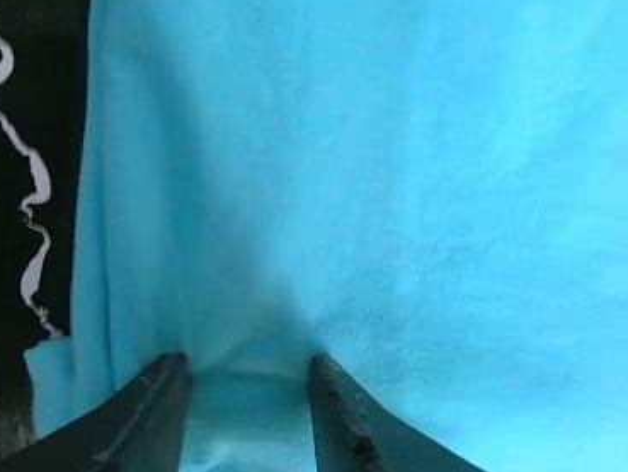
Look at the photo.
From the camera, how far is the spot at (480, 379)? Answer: Maybe 17.5cm.
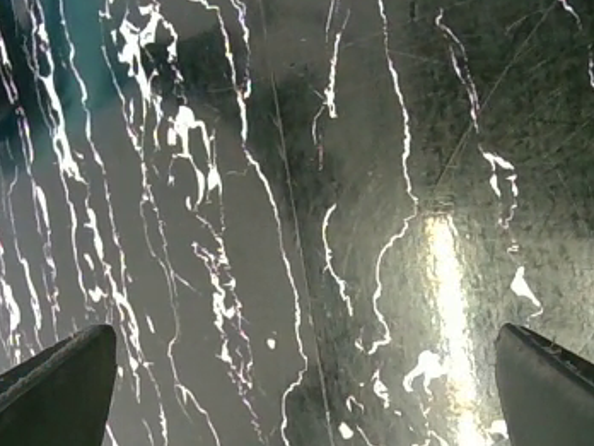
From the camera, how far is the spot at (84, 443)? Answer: Maybe 12.9cm.
